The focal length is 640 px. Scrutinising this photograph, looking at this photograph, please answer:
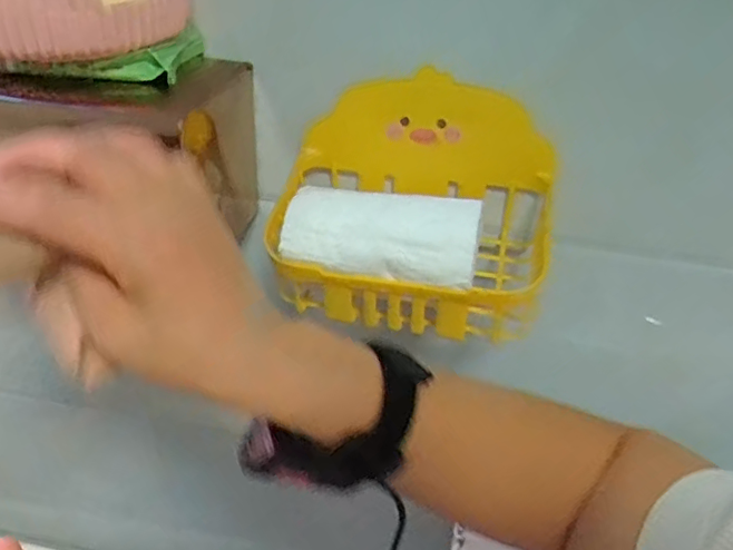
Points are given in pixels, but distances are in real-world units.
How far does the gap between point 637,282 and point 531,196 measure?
0.125 metres

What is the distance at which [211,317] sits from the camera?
0.867 feet

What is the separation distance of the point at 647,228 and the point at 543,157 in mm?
99

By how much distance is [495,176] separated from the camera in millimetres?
461

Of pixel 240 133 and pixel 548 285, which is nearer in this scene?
pixel 240 133

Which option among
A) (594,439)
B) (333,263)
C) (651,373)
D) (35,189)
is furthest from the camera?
(651,373)

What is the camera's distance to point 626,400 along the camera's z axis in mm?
617

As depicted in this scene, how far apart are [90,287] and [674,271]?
396 millimetres

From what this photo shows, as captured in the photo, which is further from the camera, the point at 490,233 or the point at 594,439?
the point at 490,233

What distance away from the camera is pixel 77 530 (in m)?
0.981

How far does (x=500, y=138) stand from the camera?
434 mm

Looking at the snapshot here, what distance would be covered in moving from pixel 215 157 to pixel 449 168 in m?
0.179

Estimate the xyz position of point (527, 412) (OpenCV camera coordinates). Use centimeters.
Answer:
(8.8, 7.5, 34.9)

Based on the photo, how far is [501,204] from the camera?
471 millimetres

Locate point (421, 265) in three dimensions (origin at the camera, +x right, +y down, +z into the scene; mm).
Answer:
(34, -6, 394)

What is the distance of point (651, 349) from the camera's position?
553mm

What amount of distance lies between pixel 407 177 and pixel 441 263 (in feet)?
0.341

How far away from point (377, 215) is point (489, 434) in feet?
0.493

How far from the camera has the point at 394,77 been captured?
441mm

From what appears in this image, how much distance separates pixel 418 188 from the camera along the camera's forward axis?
18.60 inches

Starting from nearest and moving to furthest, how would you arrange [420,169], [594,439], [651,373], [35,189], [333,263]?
1. [35,189]
2. [594,439]
3. [333,263]
4. [420,169]
5. [651,373]

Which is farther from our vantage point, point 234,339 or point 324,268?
point 324,268

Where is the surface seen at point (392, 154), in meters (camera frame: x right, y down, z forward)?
(0.019, -0.087, 0.462)
